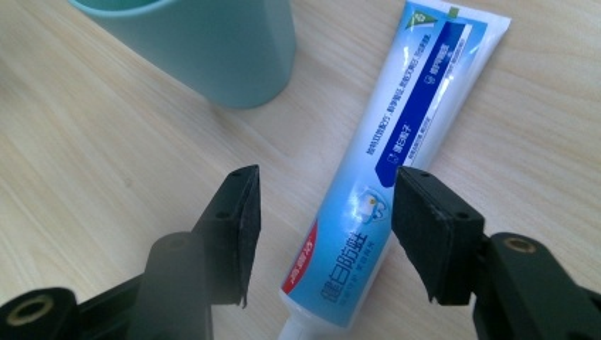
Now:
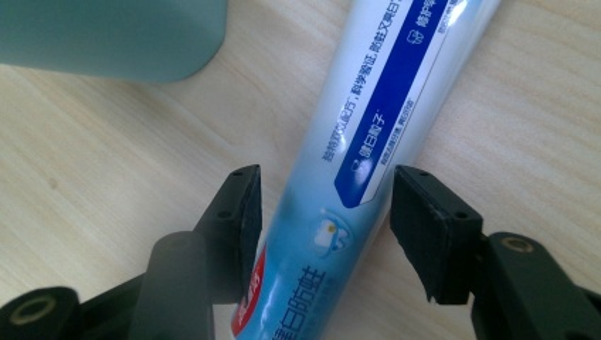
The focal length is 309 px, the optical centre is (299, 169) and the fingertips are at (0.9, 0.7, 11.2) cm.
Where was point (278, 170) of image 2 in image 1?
[322, 178]
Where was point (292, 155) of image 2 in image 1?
[336, 163]
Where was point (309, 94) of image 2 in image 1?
[350, 122]
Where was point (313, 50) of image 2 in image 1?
[355, 92]
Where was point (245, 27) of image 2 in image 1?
[305, 75]
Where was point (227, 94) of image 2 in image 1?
[287, 119]
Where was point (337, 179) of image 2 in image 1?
[377, 166]
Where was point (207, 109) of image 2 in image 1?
[270, 130]
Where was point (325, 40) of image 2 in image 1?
[363, 87]
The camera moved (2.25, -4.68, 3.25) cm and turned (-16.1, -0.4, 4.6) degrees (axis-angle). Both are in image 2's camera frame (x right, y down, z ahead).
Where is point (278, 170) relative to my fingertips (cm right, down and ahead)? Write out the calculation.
In image 1: (322, 178)
Lens distortion: small
With the camera's turn undone = (322, 178) rotated by (16.1, 0.4, -4.6) degrees = (322, 87)
Disparity in y = 87 - 170 = -83 px
Pixels from centre = 87 - 169 = -82 px
Depth = (focal length × move down - pixels from centre × move ahead) / disparity = (309 × (-4.68) - (-82) × 3.25) / (-83) = (-1446.12 - (-266.5)) / (-83) = -1179.62 / (-83) = 14.2 cm
Right of the camera = (x - centre x) × depth / focal length = (278 - 299) × 14.2 / 309 = -1.0 cm
Down from the camera = (y - centre y) × depth / focal length = (170 - 169) × 14.2 / 309 = 0.0 cm
Offset = (right, down, depth) - fingertips = (-1.0, 0.0, 14.2) - (0.9, 0.7, 11.2) = (-1.9, -0.7, 3.0) cm
Would the fingertips close on that exact spot? no
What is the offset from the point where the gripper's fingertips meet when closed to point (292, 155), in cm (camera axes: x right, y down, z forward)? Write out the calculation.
In image 1: (336, 163)
Lens distortion: small
With the camera's turn undone = (336, 163) rotated by (16.1, 0.4, -4.6) degrees = (336, 70)
Disparity in y = 70 - 155 = -85 px
Pixels from centre = 70 - 169 = -99 px
Depth = (focal length × move down - pixels from centre × move ahead) / disparity = (309 × (-4.68) - (-99) × 3.25) / (-85) = (-1446.12 - (-321.75)) / (-85) = -1124.37 / (-85) = 13.2 cm
Right of the camera = (x - centre x) × depth / focal length = (292 - 299) × 13.2 / 309 = -0.3 cm
Down from the camera = (y - centre y) × depth / focal length = (155 - 169) × 13.2 / 309 = -0.6 cm
Offset = (right, down, depth) - fingertips = (-0.3, -0.6, 13.2) - (0.9, 0.7, 11.2) = (-1.2, -1.3, 2.0) cm
Would the fingertips close on that exact spot? no
